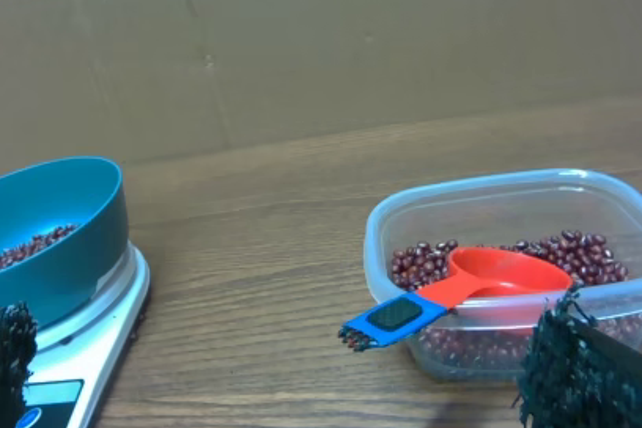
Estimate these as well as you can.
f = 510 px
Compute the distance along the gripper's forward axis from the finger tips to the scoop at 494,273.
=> Approx. 16 centimetres.
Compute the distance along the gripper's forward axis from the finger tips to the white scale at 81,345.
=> Approx. 19 centimetres.
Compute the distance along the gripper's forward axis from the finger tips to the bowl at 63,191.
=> Approx. 32 centimetres.
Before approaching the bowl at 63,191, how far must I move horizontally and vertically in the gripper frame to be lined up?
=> Left: 20 centimetres, down: 15 centimetres.
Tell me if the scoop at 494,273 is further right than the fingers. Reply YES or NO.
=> YES.
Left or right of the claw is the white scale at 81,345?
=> Left.
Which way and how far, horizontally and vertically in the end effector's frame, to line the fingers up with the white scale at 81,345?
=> Left: 14 centimetres, down: 20 centimetres.
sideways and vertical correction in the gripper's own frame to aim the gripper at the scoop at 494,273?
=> Right: 12 centimetres, down: 11 centimetres.
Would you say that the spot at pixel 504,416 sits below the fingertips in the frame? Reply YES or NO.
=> YES.
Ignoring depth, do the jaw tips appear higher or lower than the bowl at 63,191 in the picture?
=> Lower.
